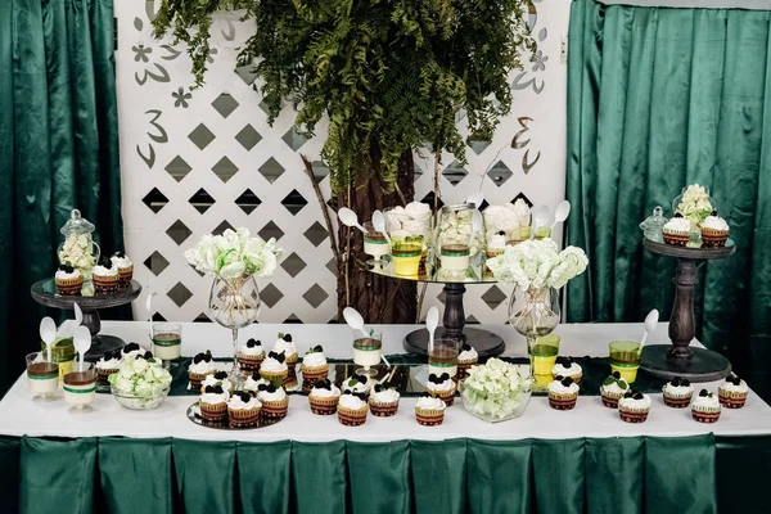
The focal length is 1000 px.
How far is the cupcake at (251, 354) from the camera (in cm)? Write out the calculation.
Opposite edges: (251, 337), (251, 371)
Physical size ≈ 9.4 cm
Size in the image = 371 − 337 = 34 px
Distance from the camera = focal length × physical size ÷ size in the image = 1000 × 9.4 ÷ 34 = 276.5 cm
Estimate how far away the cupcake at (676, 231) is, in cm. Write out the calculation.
Opposite edges: (677, 212), (677, 246)
Physical size ≈ 9.6 cm
Size in the image = 246 − 212 = 34 px
Distance from the camera = focal length × physical size ÷ size in the image = 1000 × 9.6 ÷ 34 = 282.4 cm
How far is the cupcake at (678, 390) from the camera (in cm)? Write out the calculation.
Opposite edges: (678, 376), (678, 408)
Physical size ≈ 8.4 cm
Size in the image = 408 − 376 = 32 px
Distance from the camera = focal length × physical size ÷ size in the image = 1000 × 8.4 ÷ 32 = 262.5 cm
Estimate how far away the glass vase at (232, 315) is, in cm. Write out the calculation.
Opposite edges: (252, 276), (233, 388)
Physical size ≈ 30.2 cm
Size in the image = √((252 − 233)² + (388 − 276)²) = 114 px
Distance from the camera = focal length × physical size ÷ size in the image = 1000 × 30.2 ÷ 114 = 264.9 cm
